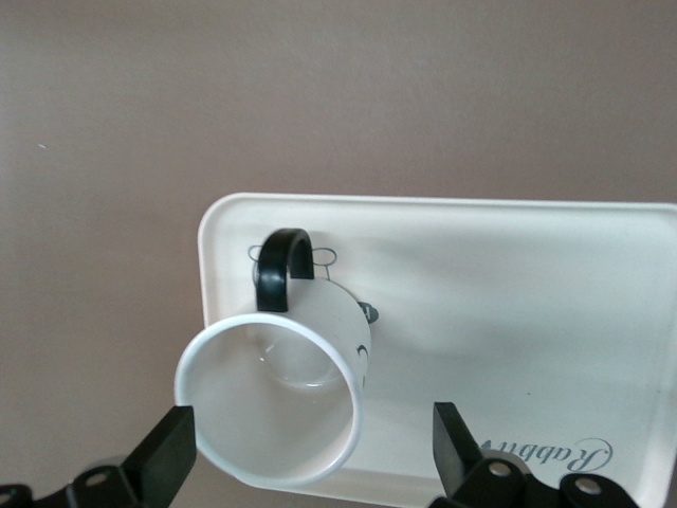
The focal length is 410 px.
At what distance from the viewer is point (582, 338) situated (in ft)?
0.823

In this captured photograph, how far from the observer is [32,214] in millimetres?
295

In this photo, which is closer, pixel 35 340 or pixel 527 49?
pixel 527 49

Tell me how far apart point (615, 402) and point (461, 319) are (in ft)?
0.362

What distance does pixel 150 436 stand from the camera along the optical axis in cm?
12.6

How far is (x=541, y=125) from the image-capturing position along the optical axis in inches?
9.05

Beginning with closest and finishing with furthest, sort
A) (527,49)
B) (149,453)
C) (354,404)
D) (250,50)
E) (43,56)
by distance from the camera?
(149,453)
(354,404)
(527,49)
(250,50)
(43,56)

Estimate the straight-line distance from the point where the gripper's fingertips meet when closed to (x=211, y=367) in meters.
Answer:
0.085

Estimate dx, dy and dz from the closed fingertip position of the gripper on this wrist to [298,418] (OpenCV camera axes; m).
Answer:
(-0.016, 0.035, 0.086)

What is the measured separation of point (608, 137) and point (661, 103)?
0.096ft

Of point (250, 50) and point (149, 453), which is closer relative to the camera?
point (149, 453)

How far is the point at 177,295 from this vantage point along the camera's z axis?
291 mm

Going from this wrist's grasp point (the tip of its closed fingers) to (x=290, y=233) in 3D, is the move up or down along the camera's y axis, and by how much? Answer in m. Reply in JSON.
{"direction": "up", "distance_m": 0.075}

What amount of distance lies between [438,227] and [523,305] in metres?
0.072

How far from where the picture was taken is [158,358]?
305 millimetres

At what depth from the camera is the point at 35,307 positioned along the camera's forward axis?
1.026 ft

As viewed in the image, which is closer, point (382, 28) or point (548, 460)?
point (382, 28)

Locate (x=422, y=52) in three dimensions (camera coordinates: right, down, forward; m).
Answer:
(0.046, -0.117, 0.231)

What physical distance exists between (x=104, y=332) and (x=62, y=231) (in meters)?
0.080

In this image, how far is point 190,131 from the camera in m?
0.263

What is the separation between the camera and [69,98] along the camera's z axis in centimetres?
27.0

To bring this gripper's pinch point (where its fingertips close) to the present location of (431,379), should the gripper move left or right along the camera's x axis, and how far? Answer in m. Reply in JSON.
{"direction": "right", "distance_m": 0.070}

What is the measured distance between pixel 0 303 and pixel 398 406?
314 millimetres

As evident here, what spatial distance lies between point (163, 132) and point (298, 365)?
178 millimetres

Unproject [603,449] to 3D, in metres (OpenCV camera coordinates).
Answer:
(0.171, 0.124, 0.265)

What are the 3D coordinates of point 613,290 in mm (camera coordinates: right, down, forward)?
(161, 19, 242)

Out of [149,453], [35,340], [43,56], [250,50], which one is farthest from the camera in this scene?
[35,340]
